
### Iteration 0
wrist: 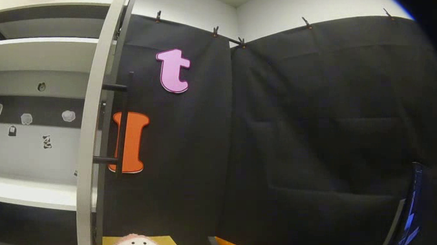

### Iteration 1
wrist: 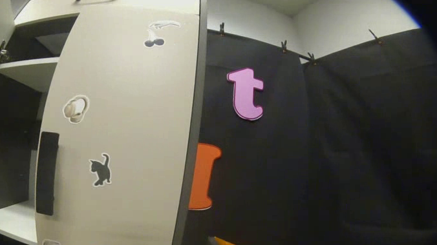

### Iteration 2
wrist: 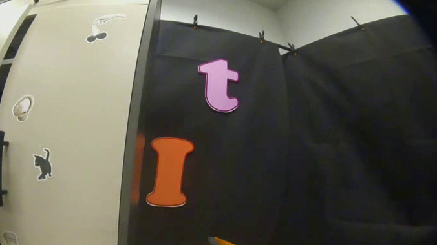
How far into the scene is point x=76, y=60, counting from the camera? ~29.2 cm
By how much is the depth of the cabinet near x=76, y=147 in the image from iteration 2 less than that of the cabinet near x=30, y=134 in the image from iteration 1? 22.7 cm
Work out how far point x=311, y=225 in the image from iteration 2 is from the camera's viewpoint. ~79.3 cm
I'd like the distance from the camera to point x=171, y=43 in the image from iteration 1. ~37.1 cm
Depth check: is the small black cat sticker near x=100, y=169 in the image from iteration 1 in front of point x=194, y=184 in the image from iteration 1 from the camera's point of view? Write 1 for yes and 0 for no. 1
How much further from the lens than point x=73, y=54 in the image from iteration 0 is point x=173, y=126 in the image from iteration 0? ~54.6 cm
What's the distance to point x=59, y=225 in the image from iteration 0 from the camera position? ~48.9 cm
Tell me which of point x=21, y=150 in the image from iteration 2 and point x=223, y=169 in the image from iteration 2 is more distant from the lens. Point x=223, y=169 in the image from iteration 2
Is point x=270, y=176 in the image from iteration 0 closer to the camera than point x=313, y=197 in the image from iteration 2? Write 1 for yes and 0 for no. 0
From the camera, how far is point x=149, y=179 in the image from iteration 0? ~91.7 cm
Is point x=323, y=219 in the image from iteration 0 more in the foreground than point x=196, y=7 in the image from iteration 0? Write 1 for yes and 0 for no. 1
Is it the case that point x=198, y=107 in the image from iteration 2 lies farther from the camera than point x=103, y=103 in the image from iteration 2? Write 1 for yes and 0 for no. 1
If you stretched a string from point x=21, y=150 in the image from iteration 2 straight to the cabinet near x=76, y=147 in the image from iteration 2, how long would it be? ~10.7 cm
